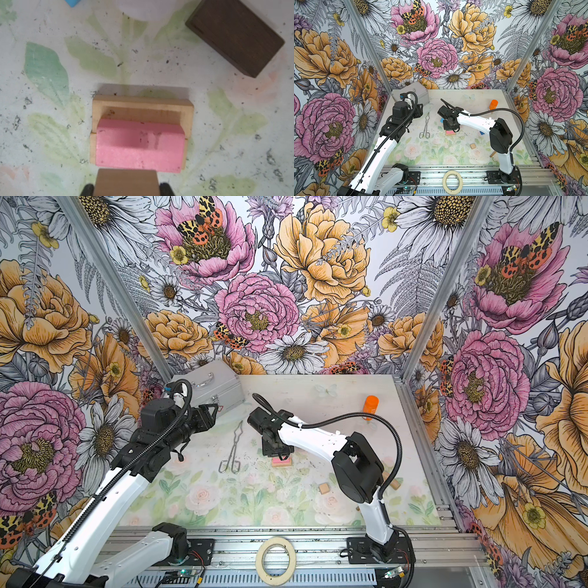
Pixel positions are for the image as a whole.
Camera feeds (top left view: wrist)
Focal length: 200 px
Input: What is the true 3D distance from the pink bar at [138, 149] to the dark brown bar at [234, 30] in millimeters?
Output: 98 mm.
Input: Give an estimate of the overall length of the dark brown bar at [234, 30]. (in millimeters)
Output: 61 mm.
